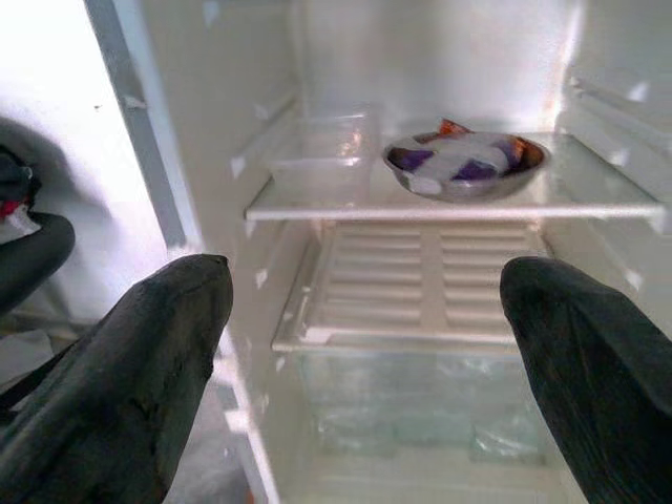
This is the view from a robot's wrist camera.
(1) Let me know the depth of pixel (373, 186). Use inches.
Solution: That's 15.7 inches.
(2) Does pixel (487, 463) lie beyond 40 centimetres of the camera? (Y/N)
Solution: Y.
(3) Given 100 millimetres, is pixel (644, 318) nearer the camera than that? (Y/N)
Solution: Y.
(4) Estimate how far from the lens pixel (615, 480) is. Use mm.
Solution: It's roughly 63 millimetres from the lens.
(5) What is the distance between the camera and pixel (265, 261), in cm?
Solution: 45.1 centimetres, roughly.
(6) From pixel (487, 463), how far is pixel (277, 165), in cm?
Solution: It's about 48.1 centimetres.
